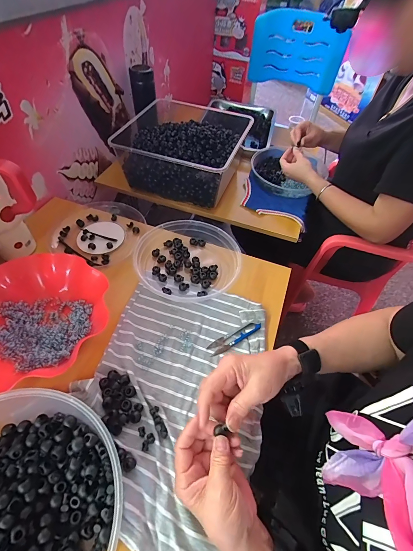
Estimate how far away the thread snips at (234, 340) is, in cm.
46.3
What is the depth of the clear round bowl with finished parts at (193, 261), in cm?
54.7
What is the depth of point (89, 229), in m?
0.583
